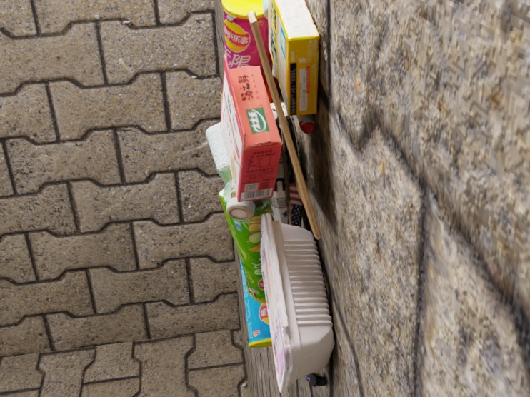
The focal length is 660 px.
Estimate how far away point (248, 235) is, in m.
0.872
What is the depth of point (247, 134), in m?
0.697
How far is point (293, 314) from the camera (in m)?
0.703
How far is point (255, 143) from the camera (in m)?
0.808
